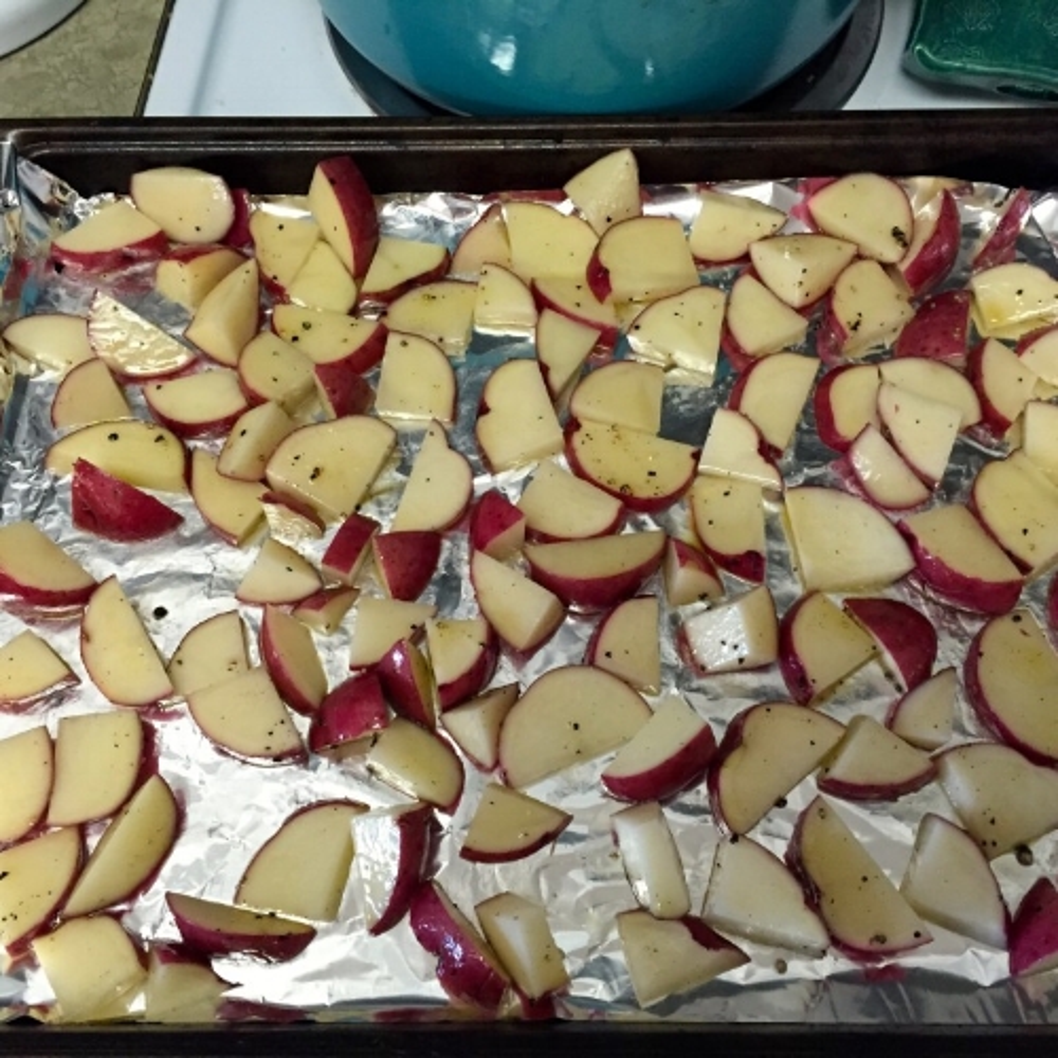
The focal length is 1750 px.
1. So how far away from us is the point at x=432, y=606 in this picture (mm)?
Approximately 582 millimeters.
2. The red potato wedge near x=851, y=889 — depth (mm)?
Approximately 525 millimeters.
3. What's the spatial distance between the point at x=1001, y=204 and the red potato wedge near x=851, y=889 (mm)?
Approximately 273 millimeters.
4. distance from camera to the point at x=305, y=525 (mm)?
Approximately 597 millimeters.
5. Taking depth into account, what's the distance between the point at x=900, y=618 and the point at x=305, y=525 (mm)?
Approximately 201 millimeters.
6. Guess how far the point at x=900, y=618 is from the lens. (in mm)
Approximately 568 millimeters.
7. Give the depth of the point at x=1001, y=204 relative to the camera. (in mm)
Approximately 651 millimeters.
